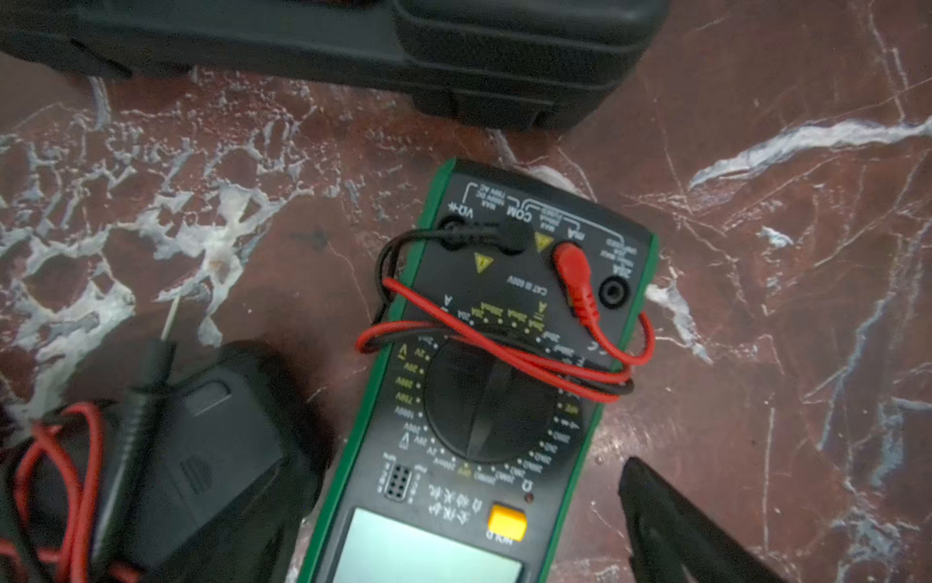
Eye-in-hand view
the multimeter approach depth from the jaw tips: 0.9 centimeters.
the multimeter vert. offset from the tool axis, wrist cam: Down: 2.7 centimeters.
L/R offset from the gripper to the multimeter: Left: 0.4 centimeters.
